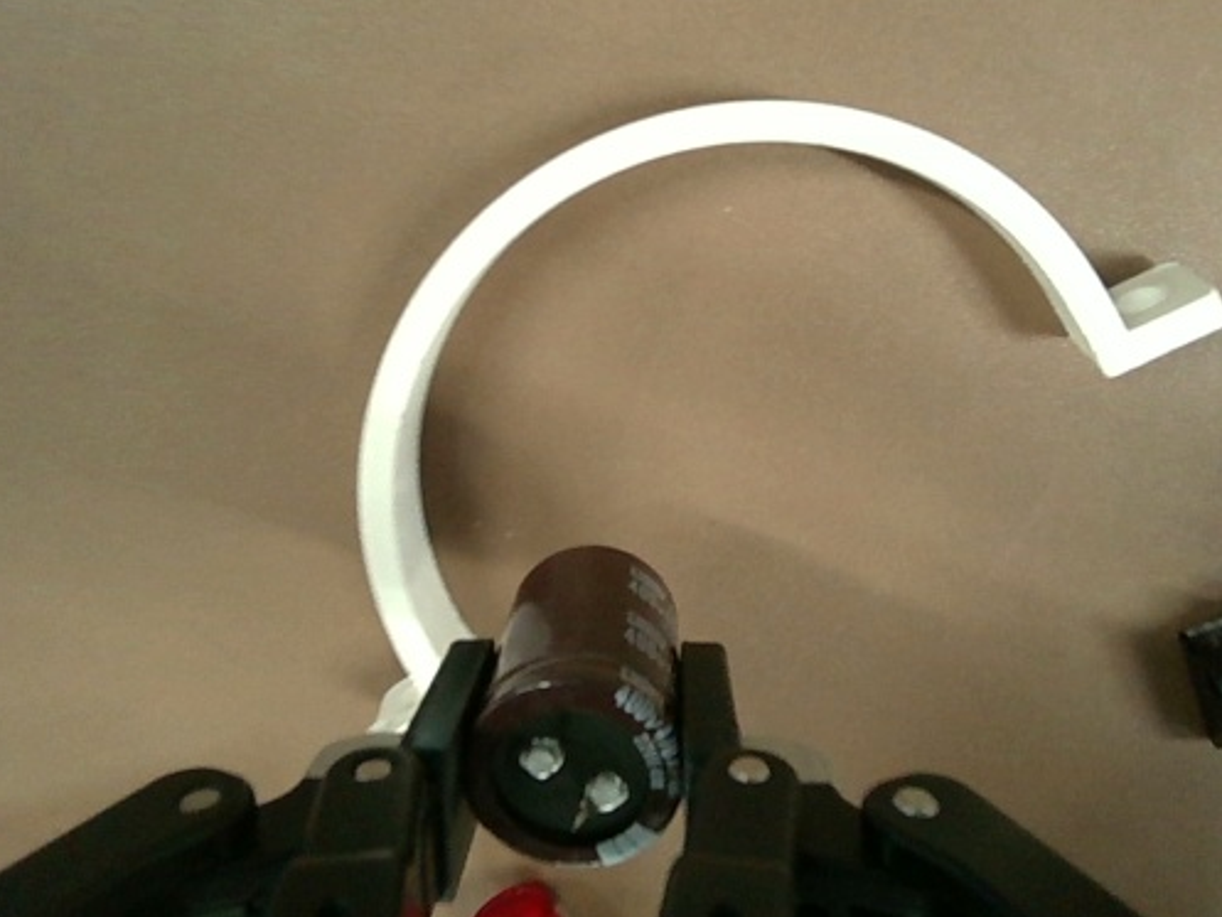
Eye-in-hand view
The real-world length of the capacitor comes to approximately 5.0cm.
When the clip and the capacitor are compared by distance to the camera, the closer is the capacitor.
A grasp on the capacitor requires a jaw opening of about 2.7cm.
